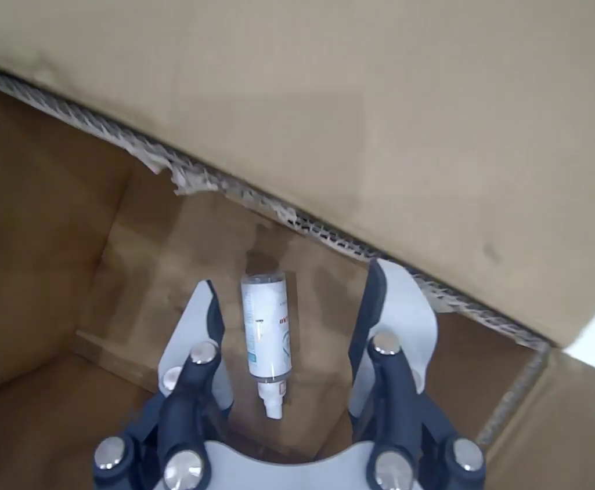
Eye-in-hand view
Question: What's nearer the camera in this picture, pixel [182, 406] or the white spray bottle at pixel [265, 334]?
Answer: Between pixel [182, 406] and the white spray bottle at pixel [265, 334], the one more in the foreground is pixel [182, 406].

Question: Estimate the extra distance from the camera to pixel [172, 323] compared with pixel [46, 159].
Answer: With pixel [46, 159] set to zero depth, pixel [172, 323] sits at 10.7 centimetres.

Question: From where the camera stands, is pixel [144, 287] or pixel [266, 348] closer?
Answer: In this photo, of pixel [144, 287] and pixel [266, 348], the one closer to the camera is pixel [266, 348].

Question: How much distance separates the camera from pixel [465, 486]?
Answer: The z-distance from the camera to pixel [465, 486] is 5.7 centimetres.

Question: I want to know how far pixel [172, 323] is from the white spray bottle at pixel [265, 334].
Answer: The estimated distance from the white spray bottle at pixel [265, 334] to pixel [172, 323] is 11.2 centimetres.

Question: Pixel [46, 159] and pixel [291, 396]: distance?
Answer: Measured in 3D, the distance from pixel [46, 159] to pixel [291, 396] is 27.9 centimetres.

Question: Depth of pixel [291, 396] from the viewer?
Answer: The range from the camera to pixel [291, 396] is 27.7 centimetres.

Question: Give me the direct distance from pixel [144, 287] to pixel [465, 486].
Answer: The actual distance between pixel [144, 287] and pixel [465, 486] is close to 28.8 centimetres.

